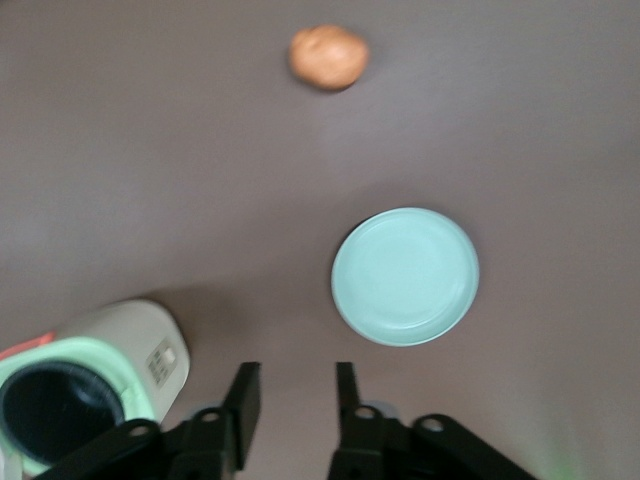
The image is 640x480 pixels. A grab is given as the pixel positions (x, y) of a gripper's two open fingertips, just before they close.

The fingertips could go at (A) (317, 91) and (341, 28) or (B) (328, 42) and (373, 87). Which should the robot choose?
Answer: A

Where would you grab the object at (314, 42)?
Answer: [[317, 95], [338, 23]]

